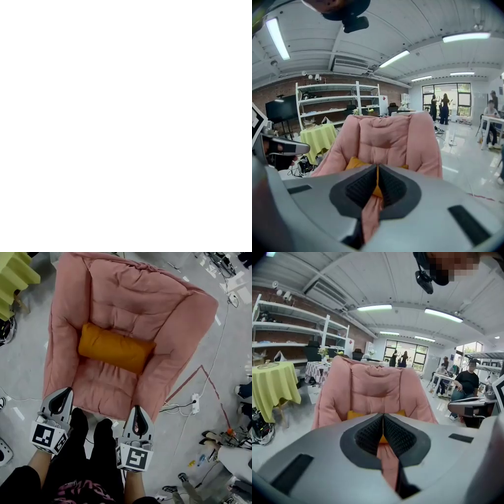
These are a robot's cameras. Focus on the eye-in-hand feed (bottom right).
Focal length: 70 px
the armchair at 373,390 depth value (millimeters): 488
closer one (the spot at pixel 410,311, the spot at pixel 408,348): spot at pixel 410,311
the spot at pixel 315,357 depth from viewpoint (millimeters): 1553
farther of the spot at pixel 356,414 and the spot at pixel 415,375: spot at pixel 415,375
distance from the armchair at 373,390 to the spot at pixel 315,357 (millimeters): 1965
